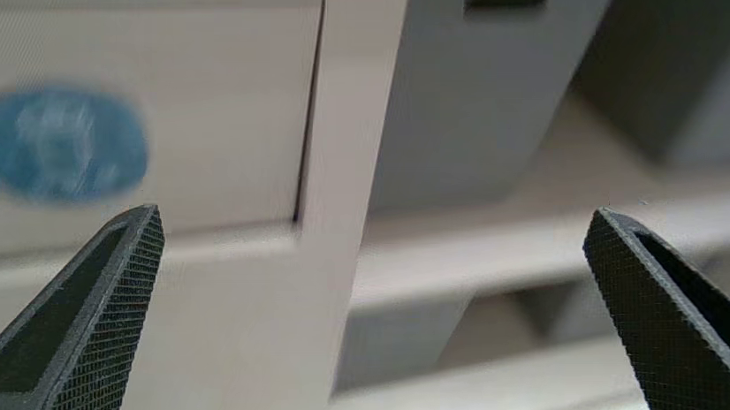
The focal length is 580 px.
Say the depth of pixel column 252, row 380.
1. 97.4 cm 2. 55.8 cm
2
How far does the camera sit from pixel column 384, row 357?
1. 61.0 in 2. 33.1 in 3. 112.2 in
2
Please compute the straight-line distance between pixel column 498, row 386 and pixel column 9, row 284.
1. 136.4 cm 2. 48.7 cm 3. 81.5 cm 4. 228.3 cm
3
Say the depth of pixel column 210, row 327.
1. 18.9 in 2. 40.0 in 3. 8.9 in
1
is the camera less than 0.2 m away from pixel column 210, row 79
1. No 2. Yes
1
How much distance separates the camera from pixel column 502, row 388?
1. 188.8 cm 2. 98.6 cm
2
